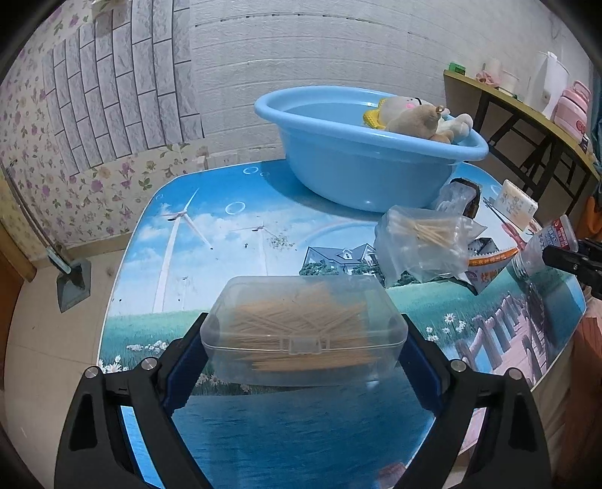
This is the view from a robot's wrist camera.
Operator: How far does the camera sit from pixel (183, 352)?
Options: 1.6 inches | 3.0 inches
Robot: 3.0 inches
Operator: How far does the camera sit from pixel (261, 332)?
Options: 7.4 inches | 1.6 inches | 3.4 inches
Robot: 3.4 inches
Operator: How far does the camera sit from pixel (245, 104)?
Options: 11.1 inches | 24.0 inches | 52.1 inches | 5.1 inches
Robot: 24.0 inches
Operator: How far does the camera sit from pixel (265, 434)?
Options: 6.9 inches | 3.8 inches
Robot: 3.8 inches
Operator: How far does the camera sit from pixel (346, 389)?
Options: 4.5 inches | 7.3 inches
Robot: 4.5 inches
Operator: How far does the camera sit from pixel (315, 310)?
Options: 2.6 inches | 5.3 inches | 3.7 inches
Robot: 3.7 inches
